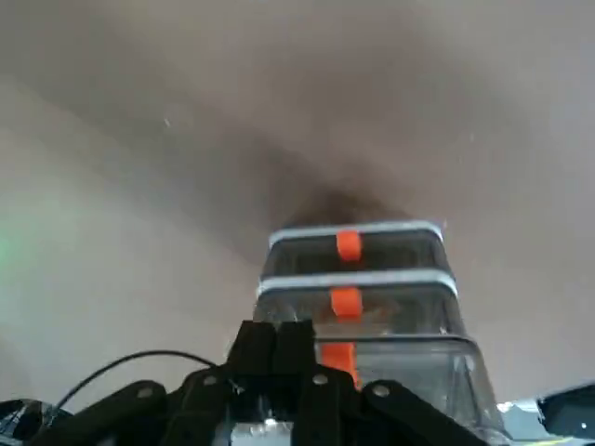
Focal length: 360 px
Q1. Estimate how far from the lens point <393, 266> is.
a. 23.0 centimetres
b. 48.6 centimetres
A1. a.

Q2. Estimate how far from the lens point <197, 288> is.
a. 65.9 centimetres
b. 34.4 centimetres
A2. b.

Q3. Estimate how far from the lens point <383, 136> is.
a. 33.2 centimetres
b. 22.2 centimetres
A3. b.

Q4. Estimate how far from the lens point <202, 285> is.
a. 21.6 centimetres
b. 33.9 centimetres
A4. b.

